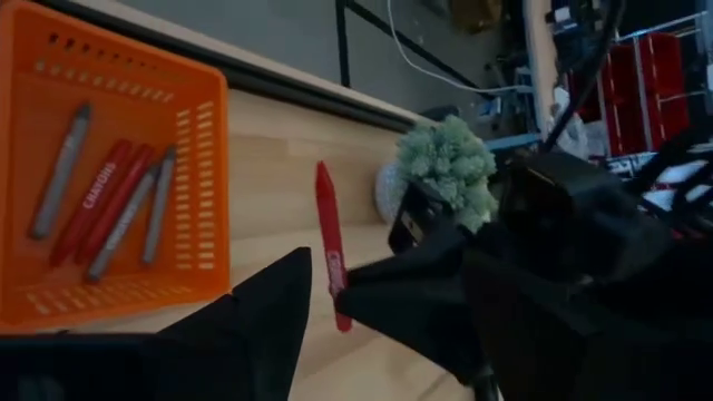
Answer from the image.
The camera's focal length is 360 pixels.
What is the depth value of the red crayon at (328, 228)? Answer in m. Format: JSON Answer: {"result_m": 0.140}
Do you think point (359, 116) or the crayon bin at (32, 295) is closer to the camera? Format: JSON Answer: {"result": "crayon bin at (32, 295)"}
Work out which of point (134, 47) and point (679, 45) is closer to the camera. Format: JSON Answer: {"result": "point (134, 47)"}
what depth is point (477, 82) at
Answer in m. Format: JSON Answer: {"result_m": 3.499}
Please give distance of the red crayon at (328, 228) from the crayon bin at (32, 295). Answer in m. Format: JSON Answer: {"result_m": 0.174}
